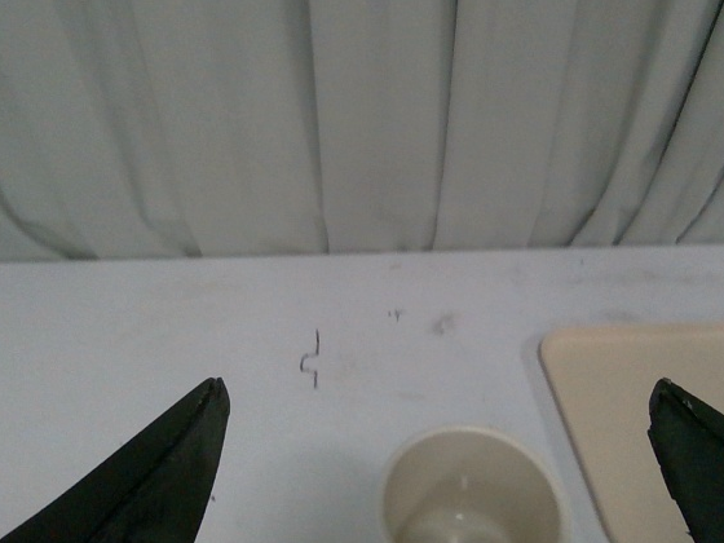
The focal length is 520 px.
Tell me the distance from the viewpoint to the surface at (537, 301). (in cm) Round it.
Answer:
I'd estimate 52 cm.
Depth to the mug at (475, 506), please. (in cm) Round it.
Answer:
The mug at (475, 506) sits about 33 cm away.
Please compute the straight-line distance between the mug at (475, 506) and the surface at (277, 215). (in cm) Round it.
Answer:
Roughly 35 cm.
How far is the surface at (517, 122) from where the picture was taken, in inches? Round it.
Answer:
About 19 in from the camera.
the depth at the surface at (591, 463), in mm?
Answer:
The camera is 362 mm from the surface at (591, 463).
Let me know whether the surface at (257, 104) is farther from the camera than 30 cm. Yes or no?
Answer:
Yes
